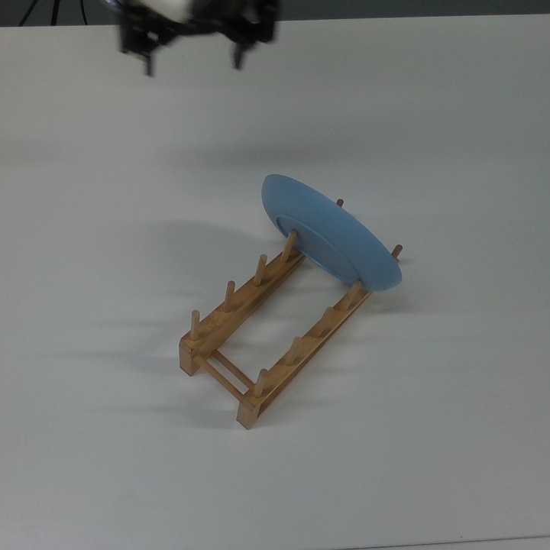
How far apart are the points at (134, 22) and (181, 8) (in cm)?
12.2
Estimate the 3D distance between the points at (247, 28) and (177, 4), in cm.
18.6
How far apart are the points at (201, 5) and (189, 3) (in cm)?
6.5
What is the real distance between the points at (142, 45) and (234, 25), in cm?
9.1
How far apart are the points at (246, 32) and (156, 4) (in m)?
0.180
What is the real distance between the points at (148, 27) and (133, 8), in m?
0.054
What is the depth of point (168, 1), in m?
0.500
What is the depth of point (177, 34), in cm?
63.2
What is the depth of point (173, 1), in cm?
49.9
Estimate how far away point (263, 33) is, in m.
0.658
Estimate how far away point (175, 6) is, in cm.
50.0
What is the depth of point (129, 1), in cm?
60.3
